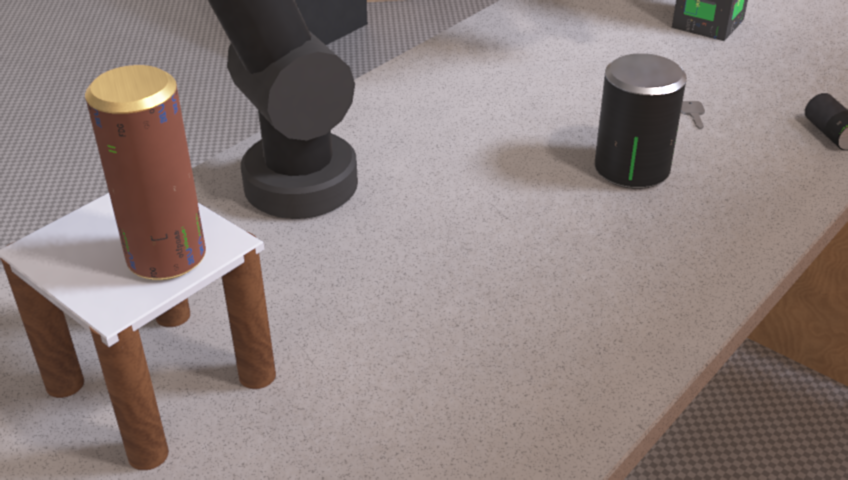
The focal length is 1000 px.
Operator: From this vantage point, how far off is the key at (694,111)?
Robot: about 1.068 metres
Operator: Let me know whether the battery at (829,118) is farther from the camera than 0.6 metres.
Robot: yes
Operator: please estimate depth for the can at (147,170)
Robot: about 0.602 metres
Operator: Calculate the distance from the can at (147,170) to the key at (694,111).
Robot: about 0.658 metres
Operator: Compare the depth of the surface at (150,400) and the surface at (731,0). Which is farther?
Robot: the surface at (731,0)
Operator: Say how far the battery at (829,118) is from the surface at (150,400).
Robot: about 0.721 metres
Operator: Camera-to-surface at (204,91) range?
Robot: about 2.606 metres
